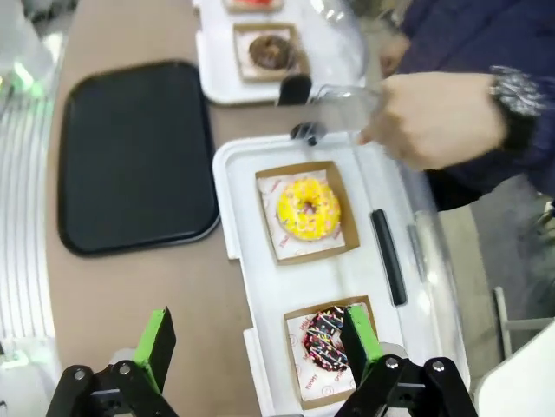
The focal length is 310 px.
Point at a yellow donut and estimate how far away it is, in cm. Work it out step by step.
Position in the image: (301, 195)
Edges: (277, 209), (340, 209)
Apparent size = 340 - 277 = 63 px
True size ~ 9.2 cm
Depth = focal length * true size / apparent size = 310 * 9.2 / 63 = 45.3 cm
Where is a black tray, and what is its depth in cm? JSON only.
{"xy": [135, 187], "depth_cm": 45.0}
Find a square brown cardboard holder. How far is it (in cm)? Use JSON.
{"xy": [348, 225], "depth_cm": 46.6}
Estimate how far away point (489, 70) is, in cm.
37.5
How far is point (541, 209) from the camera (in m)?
1.801
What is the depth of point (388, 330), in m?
0.454
